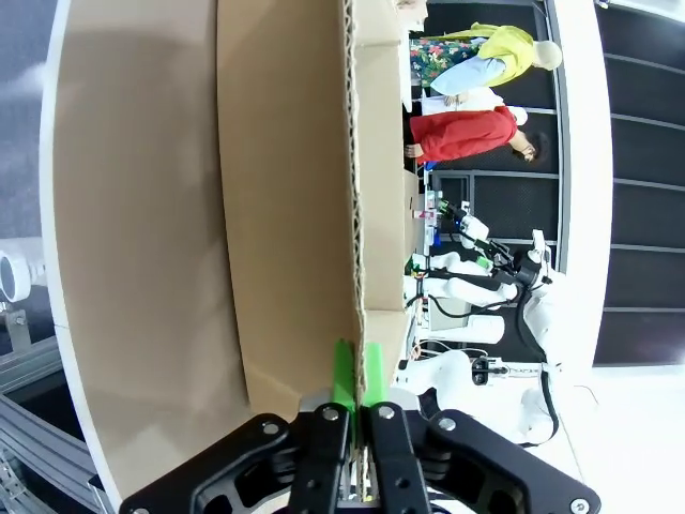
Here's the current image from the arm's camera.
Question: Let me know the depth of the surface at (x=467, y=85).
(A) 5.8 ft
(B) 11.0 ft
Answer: A

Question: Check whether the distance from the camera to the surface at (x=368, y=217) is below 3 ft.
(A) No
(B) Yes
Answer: B

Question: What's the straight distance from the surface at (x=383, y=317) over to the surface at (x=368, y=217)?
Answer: 0.5 ft

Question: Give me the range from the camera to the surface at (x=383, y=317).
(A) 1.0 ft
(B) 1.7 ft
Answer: B

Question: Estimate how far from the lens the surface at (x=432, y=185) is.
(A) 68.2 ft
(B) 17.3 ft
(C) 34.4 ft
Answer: B

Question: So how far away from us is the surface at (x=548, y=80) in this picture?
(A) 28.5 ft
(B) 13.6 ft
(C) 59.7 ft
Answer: B

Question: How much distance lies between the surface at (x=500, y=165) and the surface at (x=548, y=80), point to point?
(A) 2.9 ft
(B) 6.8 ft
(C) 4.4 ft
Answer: C

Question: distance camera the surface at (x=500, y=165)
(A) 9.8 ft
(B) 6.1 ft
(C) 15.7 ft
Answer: C

